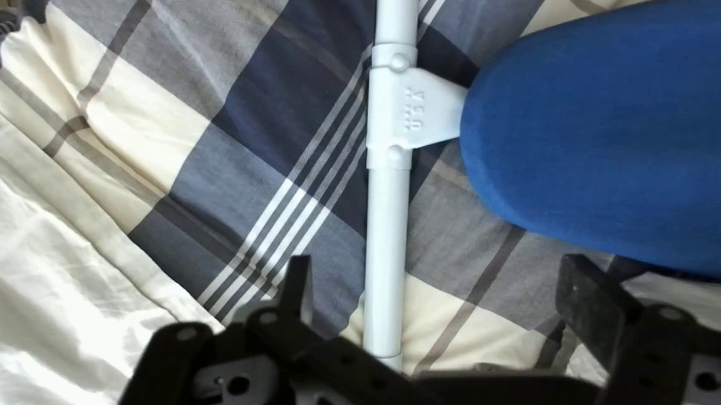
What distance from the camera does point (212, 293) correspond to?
1.009 feet

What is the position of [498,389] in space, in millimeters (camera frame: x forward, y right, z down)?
(91, 28, 37)

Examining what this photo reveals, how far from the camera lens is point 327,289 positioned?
0.330 meters

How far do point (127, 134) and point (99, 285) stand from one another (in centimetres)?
9.9

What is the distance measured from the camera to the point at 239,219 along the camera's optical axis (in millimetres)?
314

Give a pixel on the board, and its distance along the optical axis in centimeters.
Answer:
[611, 129], 30.7 centimeters

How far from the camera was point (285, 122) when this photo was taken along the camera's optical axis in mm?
312

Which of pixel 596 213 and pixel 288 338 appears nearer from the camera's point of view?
pixel 288 338

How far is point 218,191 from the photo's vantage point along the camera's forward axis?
310mm

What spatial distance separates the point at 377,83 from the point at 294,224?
0.113 meters

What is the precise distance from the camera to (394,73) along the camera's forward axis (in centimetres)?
31.4

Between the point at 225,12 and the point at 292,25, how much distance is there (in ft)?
0.146

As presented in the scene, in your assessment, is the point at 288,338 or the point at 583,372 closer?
the point at 288,338

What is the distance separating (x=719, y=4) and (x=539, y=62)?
124 mm

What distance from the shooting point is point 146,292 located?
0.288 metres

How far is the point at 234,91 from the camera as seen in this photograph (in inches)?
12.05

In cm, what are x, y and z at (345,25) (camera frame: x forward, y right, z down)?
(31.5, -1.0, -12.0)

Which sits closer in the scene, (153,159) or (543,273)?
(153,159)
